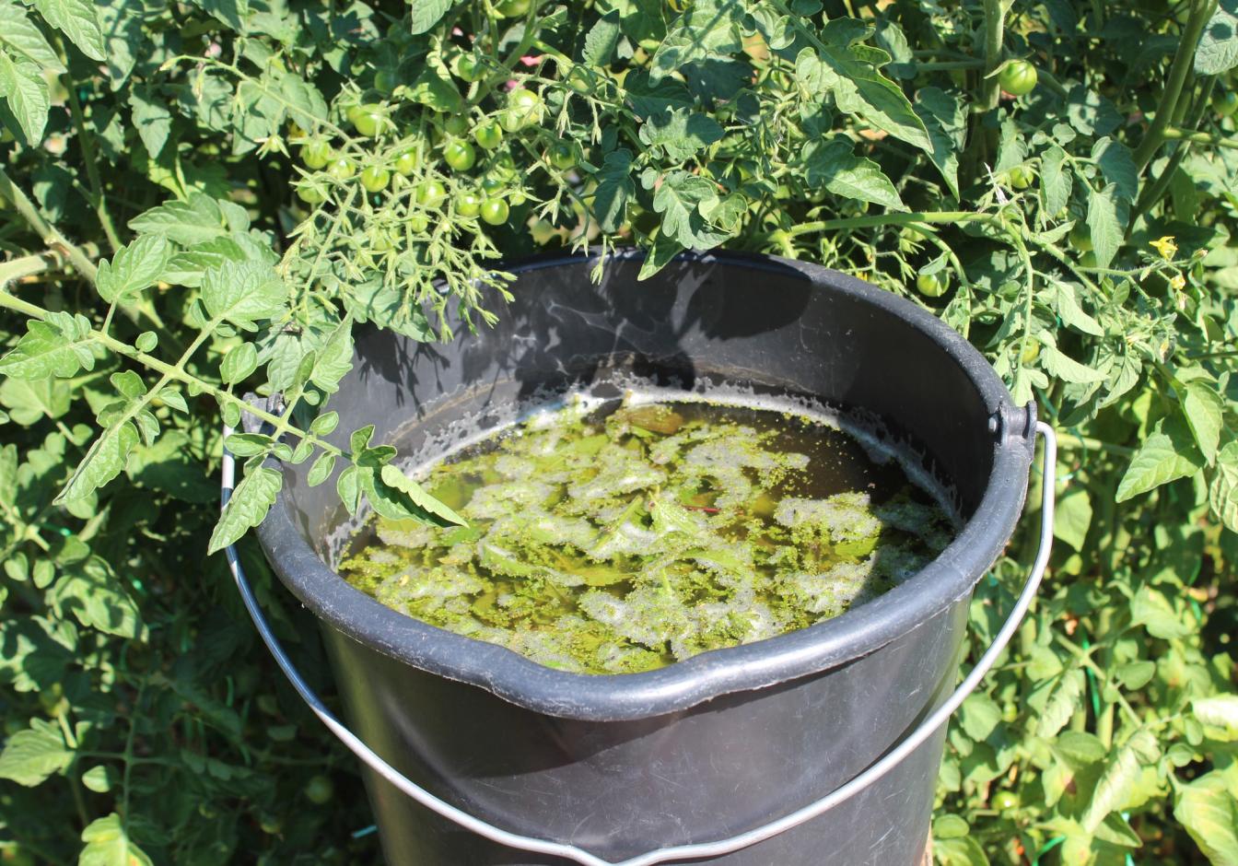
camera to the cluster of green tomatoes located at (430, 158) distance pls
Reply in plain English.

The cluster of green tomatoes located at (430, 158) sits 84.5 cm from the camera.

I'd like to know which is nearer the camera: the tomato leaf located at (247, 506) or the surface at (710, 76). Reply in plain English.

Of the surface at (710, 76) and the tomato leaf located at (247, 506), the one nearer the lens is the tomato leaf located at (247, 506).

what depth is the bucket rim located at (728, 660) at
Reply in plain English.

In camera coordinates, the bucket rim located at (728, 660) has a depth of 61.7 cm.

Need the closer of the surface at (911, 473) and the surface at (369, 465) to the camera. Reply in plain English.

Comparing the surface at (911, 473) with the surface at (369, 465), the nearer to the camera is the surface at (369, 465).

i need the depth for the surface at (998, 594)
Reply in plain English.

The range from the camera to the surface at (998, 594) is 95.0 cm.

